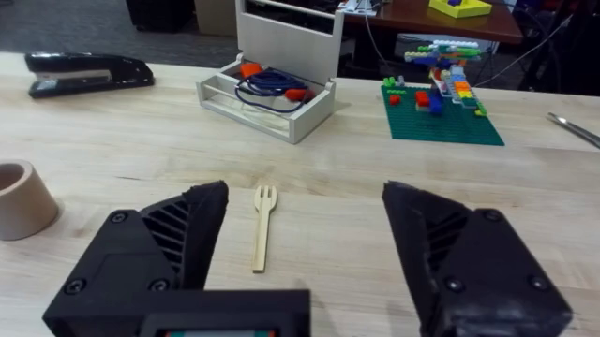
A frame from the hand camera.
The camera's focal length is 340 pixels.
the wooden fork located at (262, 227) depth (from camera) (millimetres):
354
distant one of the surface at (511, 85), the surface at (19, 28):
surface at (19, 28)
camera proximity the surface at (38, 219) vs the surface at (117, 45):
surface at (38, 219)
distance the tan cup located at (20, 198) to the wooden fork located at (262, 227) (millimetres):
228
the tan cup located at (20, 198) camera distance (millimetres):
320
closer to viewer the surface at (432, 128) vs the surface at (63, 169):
surface at (63, 169)
